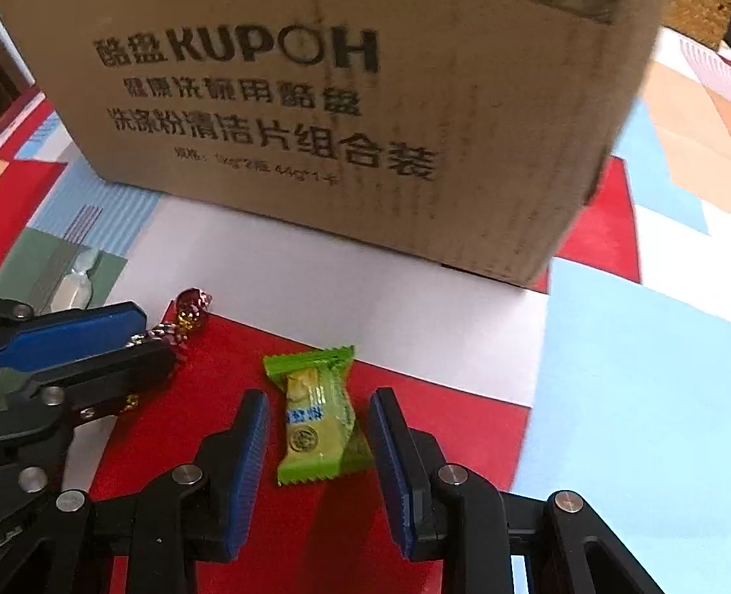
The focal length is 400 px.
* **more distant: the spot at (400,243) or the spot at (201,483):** The spot at (400,243).
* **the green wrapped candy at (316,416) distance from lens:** 0.121 m.
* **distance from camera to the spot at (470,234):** 0.128 m.
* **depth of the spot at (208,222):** 0.172 m.
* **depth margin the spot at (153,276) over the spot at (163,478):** 0.090 m.
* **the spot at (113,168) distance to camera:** 0.168 m.
